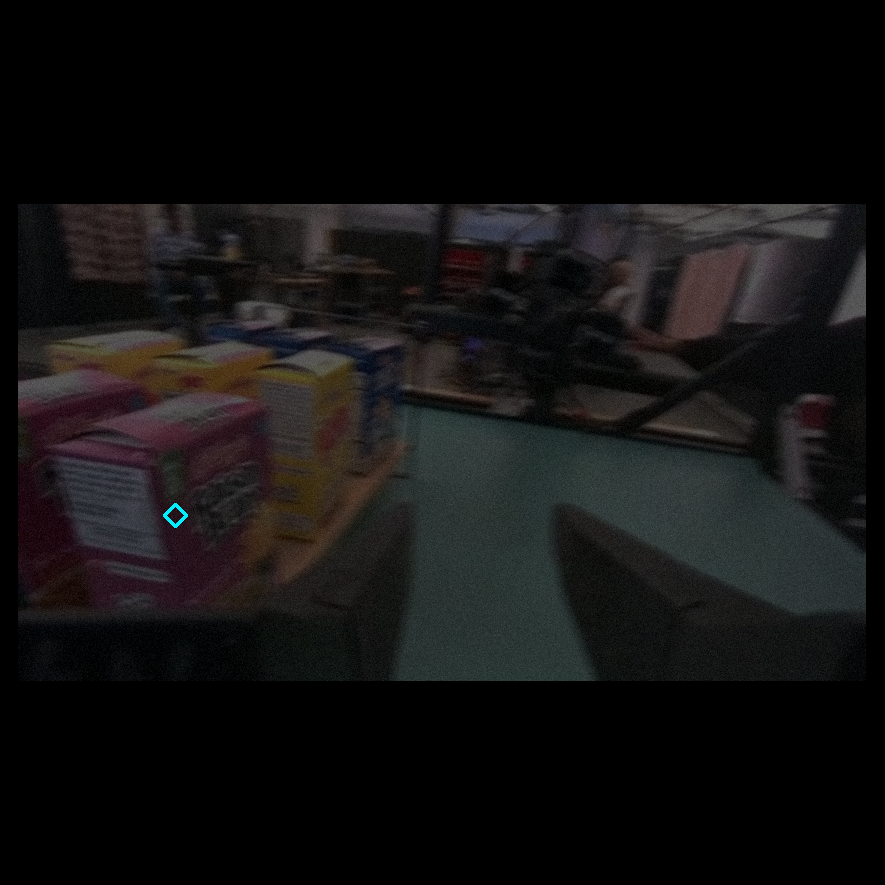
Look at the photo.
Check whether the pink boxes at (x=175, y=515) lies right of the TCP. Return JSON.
{"result": false}
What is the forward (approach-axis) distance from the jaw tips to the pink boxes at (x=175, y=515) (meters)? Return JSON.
{"result_m": 0.045}
